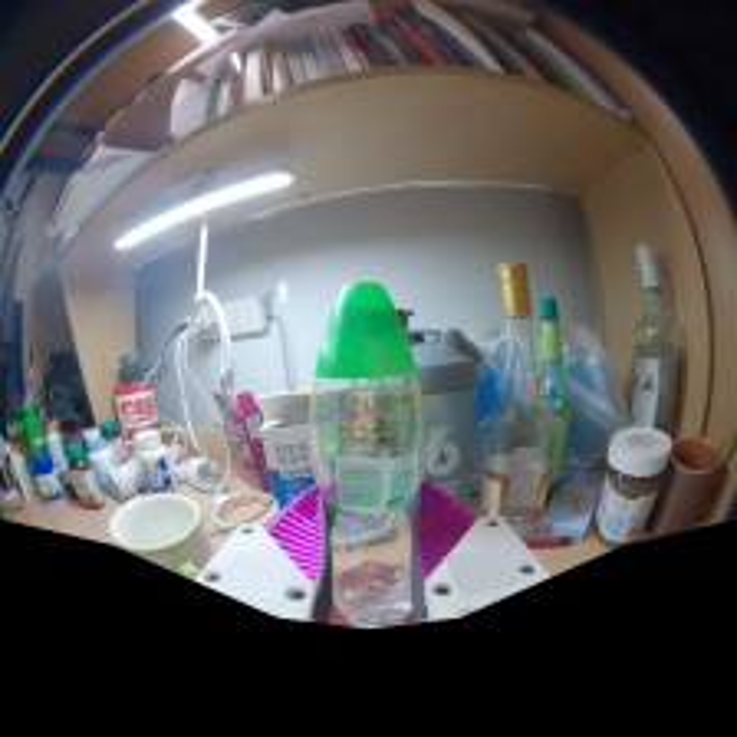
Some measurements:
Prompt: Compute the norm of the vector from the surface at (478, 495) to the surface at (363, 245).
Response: 47.8 cm

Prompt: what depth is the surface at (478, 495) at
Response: 29.7 cm

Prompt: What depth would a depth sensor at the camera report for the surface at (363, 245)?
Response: 53.4 cm

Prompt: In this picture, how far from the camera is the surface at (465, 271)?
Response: 51.2 cm

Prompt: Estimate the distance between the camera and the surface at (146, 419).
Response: 43.9 cm

